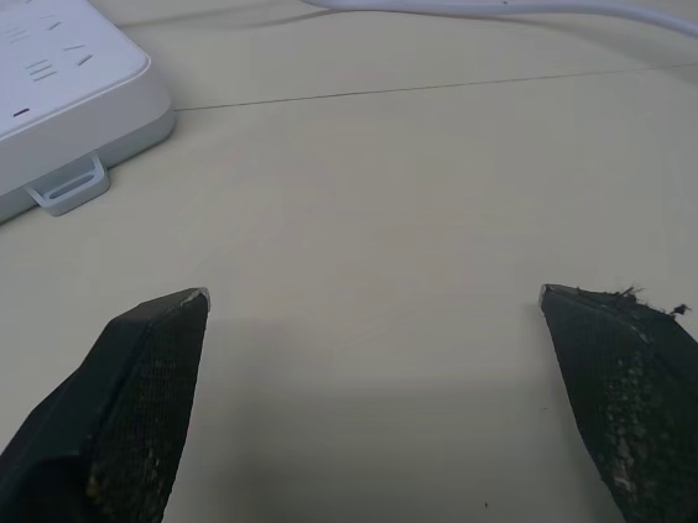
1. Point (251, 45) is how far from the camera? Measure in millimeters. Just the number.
207
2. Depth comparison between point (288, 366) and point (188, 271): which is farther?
point (188, 271)
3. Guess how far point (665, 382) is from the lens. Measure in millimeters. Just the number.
65
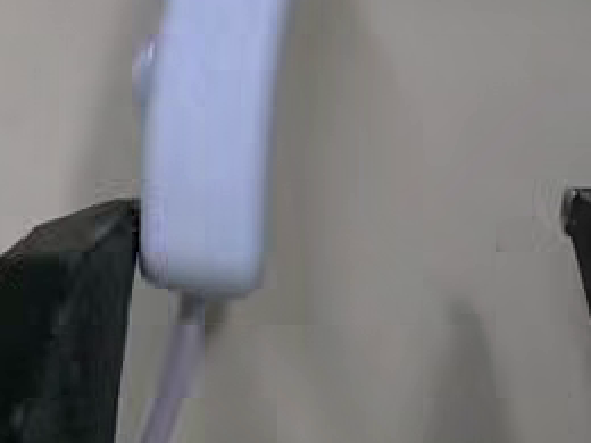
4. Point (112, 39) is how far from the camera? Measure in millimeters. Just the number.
138
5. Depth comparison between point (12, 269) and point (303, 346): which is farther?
point (303, 346)
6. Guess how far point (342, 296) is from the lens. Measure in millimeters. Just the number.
132
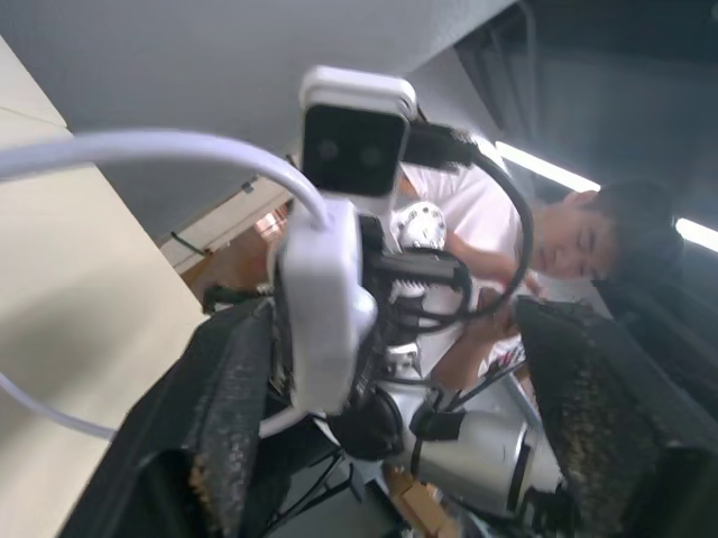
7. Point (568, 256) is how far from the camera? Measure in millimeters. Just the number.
846
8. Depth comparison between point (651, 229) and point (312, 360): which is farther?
point (651, 229)
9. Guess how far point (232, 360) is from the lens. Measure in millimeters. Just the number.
74
